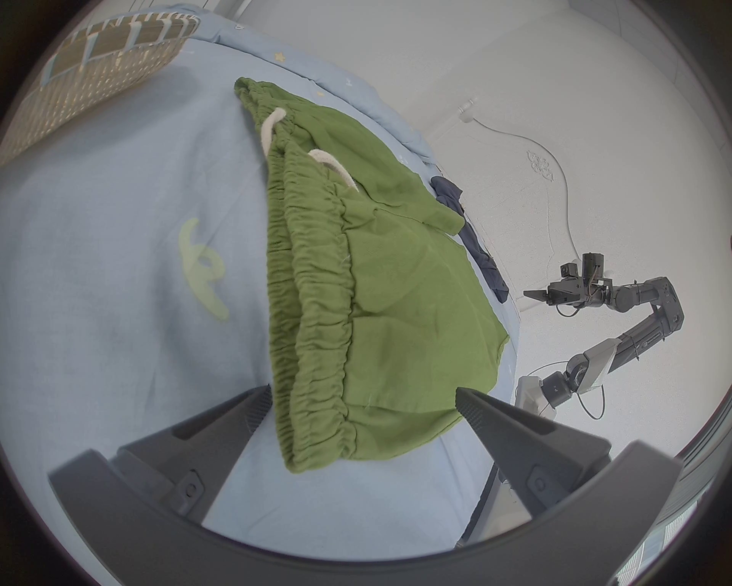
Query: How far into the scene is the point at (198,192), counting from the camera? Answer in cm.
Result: 9 cm
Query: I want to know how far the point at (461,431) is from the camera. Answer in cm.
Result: 16 cm
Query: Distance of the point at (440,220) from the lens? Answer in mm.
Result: 344 mm
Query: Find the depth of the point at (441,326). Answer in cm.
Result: 12 cm
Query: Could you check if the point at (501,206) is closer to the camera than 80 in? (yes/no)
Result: Yes
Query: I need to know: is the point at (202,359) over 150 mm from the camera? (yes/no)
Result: No
